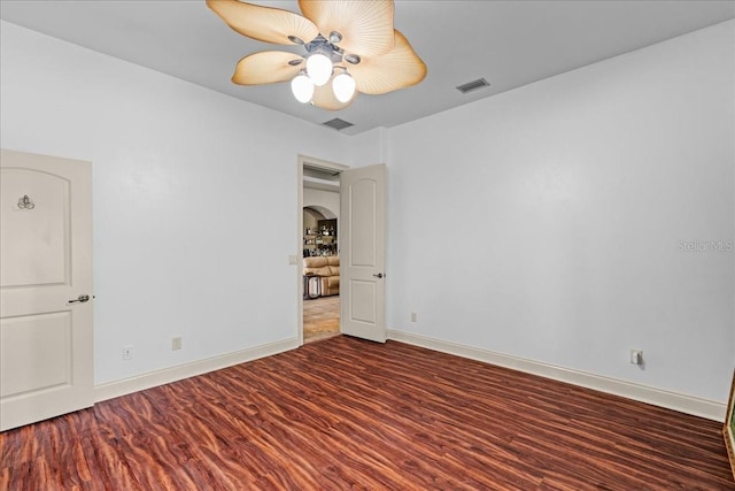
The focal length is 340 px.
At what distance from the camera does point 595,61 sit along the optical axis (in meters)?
3.11

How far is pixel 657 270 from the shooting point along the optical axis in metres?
2.85

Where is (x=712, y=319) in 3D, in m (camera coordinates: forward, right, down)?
(2.63, 2.65, 0.57)

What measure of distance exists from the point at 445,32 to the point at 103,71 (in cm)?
293

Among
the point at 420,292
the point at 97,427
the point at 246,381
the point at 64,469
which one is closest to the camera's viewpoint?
the point at 64,469

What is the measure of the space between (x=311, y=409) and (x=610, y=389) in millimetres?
2623

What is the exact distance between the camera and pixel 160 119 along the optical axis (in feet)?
10.9

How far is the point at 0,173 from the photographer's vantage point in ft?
8.11

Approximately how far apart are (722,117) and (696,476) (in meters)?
2.51

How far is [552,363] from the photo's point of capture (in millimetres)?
3391

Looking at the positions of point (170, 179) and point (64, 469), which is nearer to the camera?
point (64, 469)

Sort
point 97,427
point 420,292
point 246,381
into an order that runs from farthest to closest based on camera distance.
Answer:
point 420,292
point 246,381
point 97,427

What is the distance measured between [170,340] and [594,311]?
13.3 feet

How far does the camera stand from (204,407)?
280 centimetres

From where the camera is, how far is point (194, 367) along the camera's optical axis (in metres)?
3.49

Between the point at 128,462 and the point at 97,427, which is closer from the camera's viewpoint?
the point at 128,462

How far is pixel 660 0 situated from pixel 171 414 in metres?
4.65

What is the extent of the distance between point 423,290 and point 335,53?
123 inches

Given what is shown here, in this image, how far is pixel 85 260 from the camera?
9.22 ft

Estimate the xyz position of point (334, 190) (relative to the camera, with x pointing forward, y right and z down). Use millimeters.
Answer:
(10820, -1037, -1746)

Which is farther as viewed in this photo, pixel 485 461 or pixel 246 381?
pixel 246 381

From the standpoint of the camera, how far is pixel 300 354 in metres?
4.13

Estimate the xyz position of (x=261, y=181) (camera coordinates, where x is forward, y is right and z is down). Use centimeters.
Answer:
(410, -128, -77)
